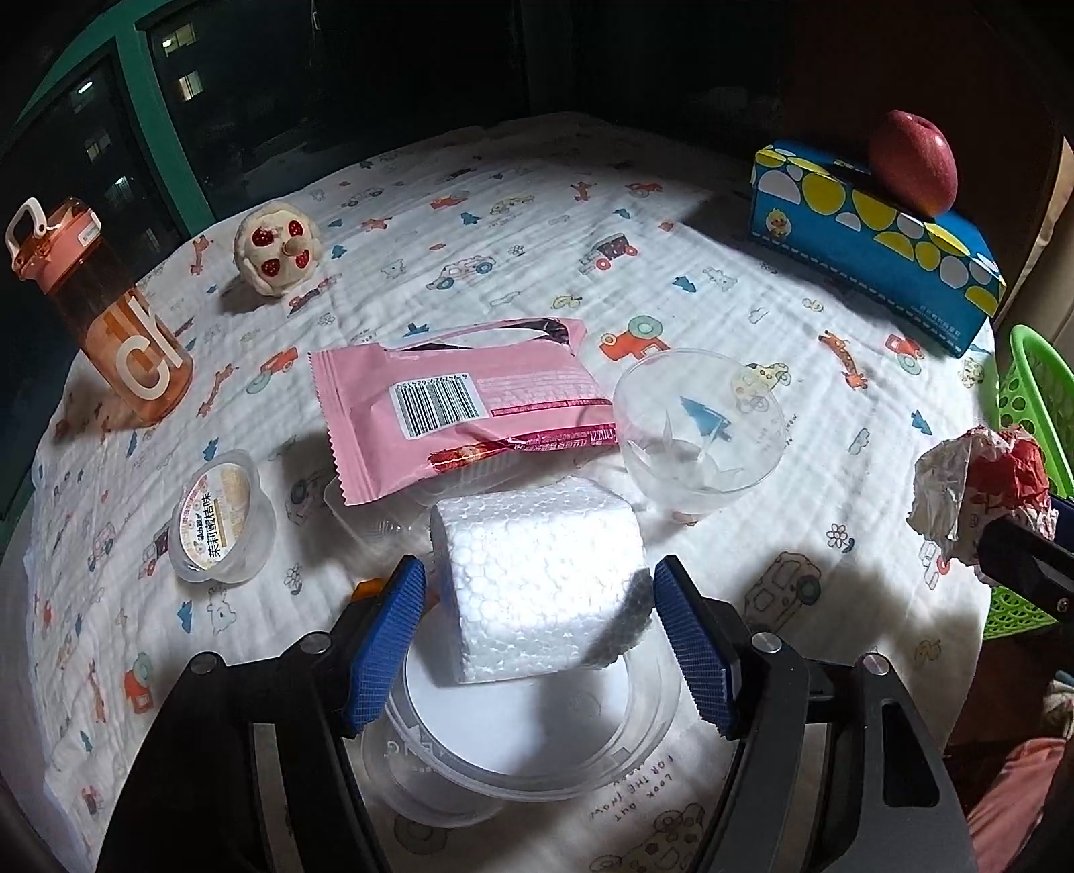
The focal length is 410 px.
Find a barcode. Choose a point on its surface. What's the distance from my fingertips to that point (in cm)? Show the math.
Where the fingertips would meet: pixel (535, 564), depth ≈ 13.1 cm
Barcode: pixel (456, 409), depth ≈ 14.1 cm
Ahead = object depth - fingertip depth = 14.1 - 13.1 = 1.0 cm
Right of the fingertips ≈ -2.7 cm
Down from the fingertips ≈ -5.1 cm
Straight-line distance = √(ahead² + right² + down²) = √(1.0² + (-2.7)² + (-5.1)²) = 5.9 cm
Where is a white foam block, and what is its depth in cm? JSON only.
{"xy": [537, 577], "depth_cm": 10.9}
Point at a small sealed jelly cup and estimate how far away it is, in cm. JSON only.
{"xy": [225, 517], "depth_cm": 16.2}
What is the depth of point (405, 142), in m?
0.47
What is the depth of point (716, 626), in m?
0.08
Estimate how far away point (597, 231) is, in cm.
29.4
